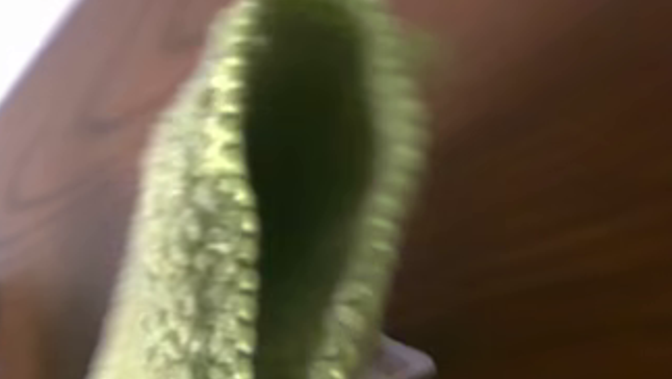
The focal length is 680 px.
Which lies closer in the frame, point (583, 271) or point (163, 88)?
point (583, 271)

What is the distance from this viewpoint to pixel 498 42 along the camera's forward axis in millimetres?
171

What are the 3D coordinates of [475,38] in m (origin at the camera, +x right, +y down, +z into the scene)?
(0.034, -0.037, 0.177)

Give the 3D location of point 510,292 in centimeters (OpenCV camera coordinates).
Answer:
(3.7, 2.2, 15.3)

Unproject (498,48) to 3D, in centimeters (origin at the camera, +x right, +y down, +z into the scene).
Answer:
(3.8, -3.4, 17.1)

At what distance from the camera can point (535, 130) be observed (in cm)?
15.8

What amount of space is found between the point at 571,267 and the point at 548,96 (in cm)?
3.9

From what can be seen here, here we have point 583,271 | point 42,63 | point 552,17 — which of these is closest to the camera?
point 583,271

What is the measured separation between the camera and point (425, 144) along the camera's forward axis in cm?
18.0

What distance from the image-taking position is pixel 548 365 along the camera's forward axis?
0.468ft

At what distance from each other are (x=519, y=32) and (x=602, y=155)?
3.9cm

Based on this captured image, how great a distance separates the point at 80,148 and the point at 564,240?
0.932ft

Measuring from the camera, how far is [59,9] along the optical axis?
44.6cm

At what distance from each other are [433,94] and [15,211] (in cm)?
33.5

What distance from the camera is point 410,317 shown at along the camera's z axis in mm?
170

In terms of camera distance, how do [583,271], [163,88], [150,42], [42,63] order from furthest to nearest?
[42,63], [150,42], [163,88], [583,271]

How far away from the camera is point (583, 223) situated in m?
0.145

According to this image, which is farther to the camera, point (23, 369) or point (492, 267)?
point (23, 369)

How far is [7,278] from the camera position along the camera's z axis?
39.8 centimetres

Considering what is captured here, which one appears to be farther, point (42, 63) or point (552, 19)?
point (42, 63)

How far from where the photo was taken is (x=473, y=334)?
156 mm

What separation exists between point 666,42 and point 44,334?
30.7cm
